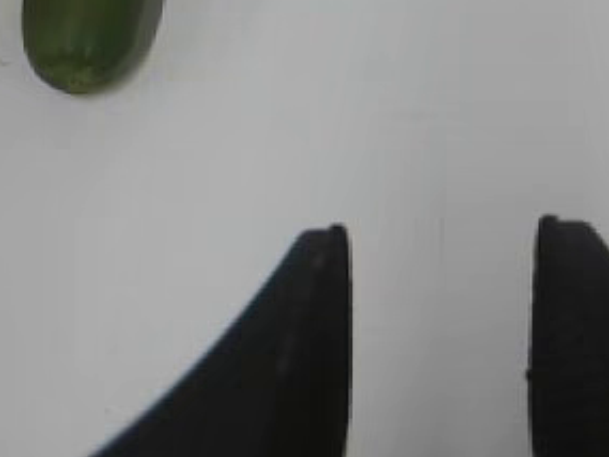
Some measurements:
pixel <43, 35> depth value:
372 mm
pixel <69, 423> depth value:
345 mm
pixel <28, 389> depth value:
350 mm
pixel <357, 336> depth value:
351 mm
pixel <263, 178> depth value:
379 mm
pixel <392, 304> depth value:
355 mm
